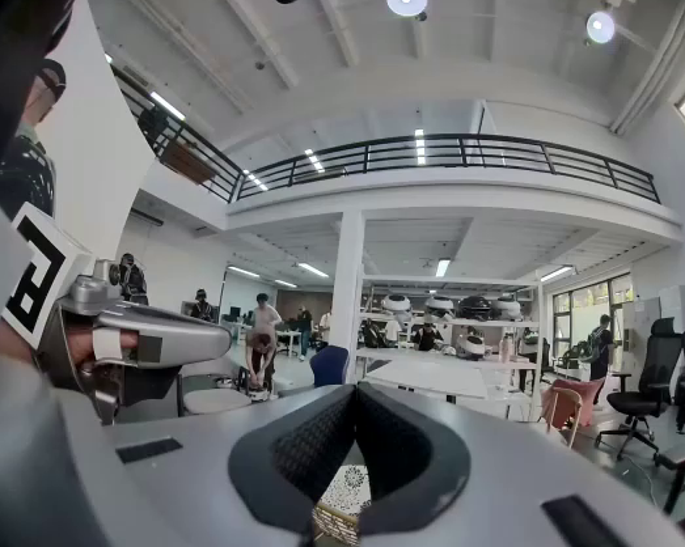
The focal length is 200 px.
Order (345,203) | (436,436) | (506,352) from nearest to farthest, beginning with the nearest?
(436,436) → (506,352) → (345,203)

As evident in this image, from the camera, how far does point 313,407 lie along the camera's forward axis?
7.4cm

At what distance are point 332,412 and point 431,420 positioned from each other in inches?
1.75

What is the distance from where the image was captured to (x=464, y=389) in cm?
82.3

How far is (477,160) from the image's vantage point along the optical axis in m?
1.99

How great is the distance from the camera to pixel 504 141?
1871mm

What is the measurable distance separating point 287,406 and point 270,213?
293.0 cm

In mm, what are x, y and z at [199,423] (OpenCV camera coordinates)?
(-53, 53, 53)

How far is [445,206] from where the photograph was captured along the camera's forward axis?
5.941 feet

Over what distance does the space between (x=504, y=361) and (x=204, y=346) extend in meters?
2.25

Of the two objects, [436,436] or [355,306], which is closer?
[436,436]

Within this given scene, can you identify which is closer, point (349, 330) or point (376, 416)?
point (376, 416)

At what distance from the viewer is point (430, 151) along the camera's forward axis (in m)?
2.30

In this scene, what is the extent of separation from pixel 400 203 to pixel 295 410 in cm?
218.7

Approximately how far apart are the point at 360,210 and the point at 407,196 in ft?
1.75

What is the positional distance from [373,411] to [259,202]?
313.2cm

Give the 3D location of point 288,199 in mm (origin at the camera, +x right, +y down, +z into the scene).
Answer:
(-723, -990, 2547)

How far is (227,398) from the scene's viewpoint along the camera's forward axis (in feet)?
3.65

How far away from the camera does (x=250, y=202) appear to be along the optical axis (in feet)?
9.28

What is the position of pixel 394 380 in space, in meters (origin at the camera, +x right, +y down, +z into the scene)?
(0.290, 0.602, 0.997)

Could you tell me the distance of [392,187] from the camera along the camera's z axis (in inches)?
81.62

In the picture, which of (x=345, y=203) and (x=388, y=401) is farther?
(x=345, y=203)

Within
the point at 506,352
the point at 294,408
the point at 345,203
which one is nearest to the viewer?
the point at 294,408
